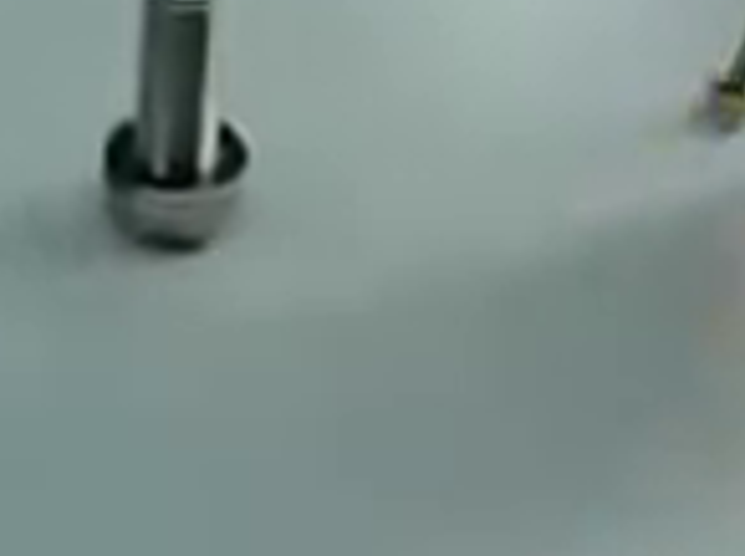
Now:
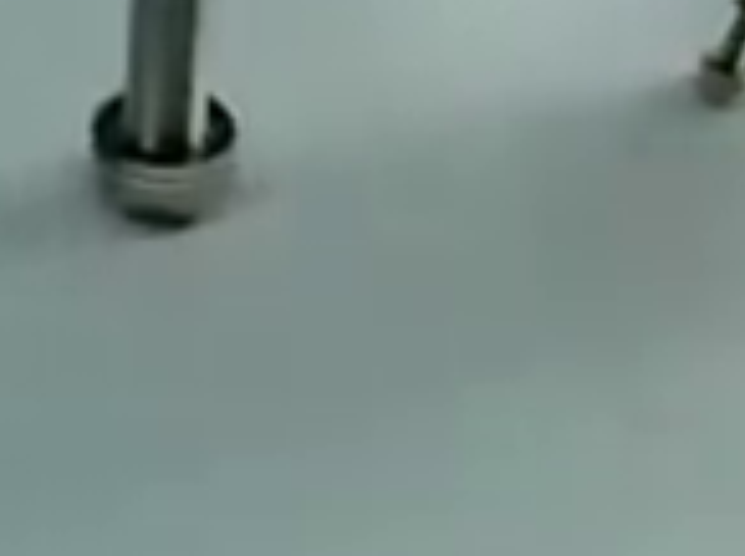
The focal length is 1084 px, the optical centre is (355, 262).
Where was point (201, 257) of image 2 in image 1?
[211, 280]
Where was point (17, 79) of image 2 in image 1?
[27, 101]
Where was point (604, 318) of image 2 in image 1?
[612, 342]
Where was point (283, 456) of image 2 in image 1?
[293, 479]
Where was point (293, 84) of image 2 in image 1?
[301, 107]
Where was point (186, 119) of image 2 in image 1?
[196, 145]
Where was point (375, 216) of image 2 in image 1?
[384, 241]
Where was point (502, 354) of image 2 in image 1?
[511, 378]
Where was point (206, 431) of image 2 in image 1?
[217, 454]
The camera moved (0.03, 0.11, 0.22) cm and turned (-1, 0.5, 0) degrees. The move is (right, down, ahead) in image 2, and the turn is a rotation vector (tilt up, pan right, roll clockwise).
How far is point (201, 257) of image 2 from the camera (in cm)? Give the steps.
Same point in image 1: (211, 280)
Lens distortion: small
Without the rotation = (211, 280) rotated by (1, -0.5, 0) degrees = (201, 261)
Disparity in y = 261 - 257 = 4 px, too small to triangulate
Depth ≈ 25.7 cm
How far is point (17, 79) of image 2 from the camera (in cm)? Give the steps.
Same point in image 1: (27, 101)
Lens distortion: too large to triangulate
Depth ≈ 29.6 cm
